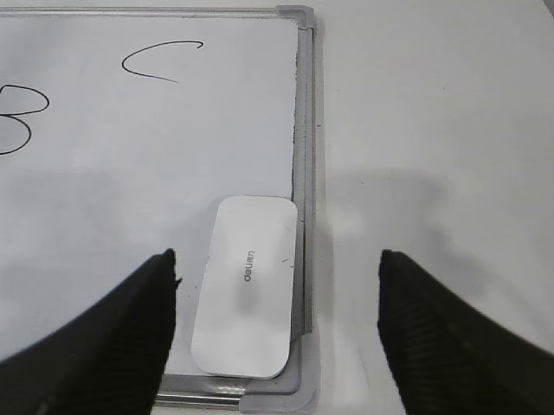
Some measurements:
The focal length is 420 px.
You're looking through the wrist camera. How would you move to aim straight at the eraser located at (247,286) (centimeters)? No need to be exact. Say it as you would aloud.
left by two centimetres, down by ten centimetres
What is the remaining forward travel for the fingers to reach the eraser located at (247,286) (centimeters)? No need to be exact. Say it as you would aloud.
fourteen centimetres
